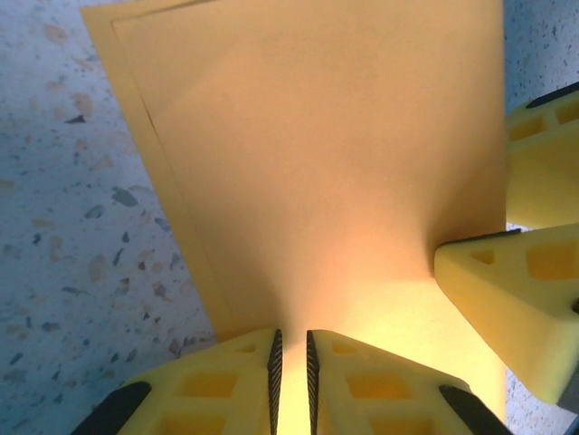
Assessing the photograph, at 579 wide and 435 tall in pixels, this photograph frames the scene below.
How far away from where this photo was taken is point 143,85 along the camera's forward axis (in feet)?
0.221

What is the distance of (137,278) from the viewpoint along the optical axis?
0.074 meters

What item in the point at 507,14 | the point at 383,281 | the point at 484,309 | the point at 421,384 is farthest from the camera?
the point at 507,14

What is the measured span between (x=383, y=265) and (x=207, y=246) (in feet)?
0.179

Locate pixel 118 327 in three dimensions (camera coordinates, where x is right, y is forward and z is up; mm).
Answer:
(-36, 73, -23)

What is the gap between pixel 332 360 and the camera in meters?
0.072

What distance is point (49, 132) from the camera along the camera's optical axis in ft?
0.199

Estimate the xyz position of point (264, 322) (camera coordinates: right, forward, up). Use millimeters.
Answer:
(-6, 92, -27)

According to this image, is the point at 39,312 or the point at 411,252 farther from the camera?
the point at 411,252

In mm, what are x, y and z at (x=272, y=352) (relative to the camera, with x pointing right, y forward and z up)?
(-4, 77, -30)

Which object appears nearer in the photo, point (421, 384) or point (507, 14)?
point (421, 384)

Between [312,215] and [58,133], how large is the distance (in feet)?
0.189

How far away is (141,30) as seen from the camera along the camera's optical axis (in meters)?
0.065

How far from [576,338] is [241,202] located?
0.072 meters

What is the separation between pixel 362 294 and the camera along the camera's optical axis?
0.106m

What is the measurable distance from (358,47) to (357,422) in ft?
0.267

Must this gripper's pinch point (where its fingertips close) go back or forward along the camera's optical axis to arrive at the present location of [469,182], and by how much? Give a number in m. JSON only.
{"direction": "forward", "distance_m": 0.022}

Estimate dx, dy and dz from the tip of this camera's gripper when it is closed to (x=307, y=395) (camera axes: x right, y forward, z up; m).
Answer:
(0.004, 0.012, -0.019)

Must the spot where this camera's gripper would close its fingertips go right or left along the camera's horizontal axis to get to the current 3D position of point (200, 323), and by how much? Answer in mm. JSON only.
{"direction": "left", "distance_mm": 22}

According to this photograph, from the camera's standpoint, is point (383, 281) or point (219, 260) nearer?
point (219, 260)

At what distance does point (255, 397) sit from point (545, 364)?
0.062 metres

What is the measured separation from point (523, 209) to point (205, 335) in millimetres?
110

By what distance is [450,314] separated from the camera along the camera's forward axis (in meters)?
0.127

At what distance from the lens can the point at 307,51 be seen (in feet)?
0.269

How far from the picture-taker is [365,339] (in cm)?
11.1

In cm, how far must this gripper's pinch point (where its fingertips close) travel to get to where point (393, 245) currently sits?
4.2

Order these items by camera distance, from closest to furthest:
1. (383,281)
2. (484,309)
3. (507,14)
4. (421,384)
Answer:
(421,384), (484,309), (383,281), (507,14)
